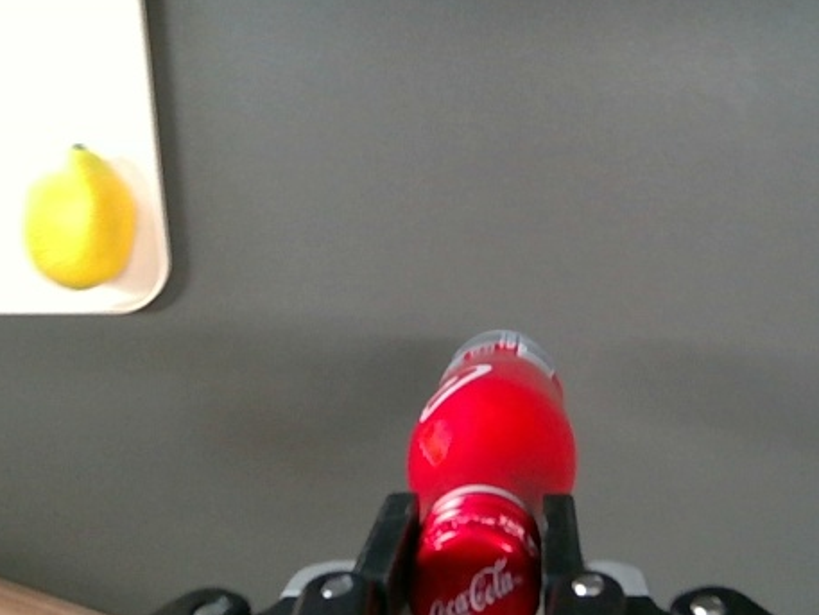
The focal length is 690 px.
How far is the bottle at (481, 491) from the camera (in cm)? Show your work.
Physical span ≈ 4.0 cm
Endpoints: (416, 491), (567, 491)
Apparent span = 567 − 416 = 151 px
Distance = focal length × physical span / apparent span = 690 × 4.0 / 151 = 18.3 cm
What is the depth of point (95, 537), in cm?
46.8
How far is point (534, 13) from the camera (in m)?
0.404
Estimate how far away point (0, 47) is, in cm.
40.8
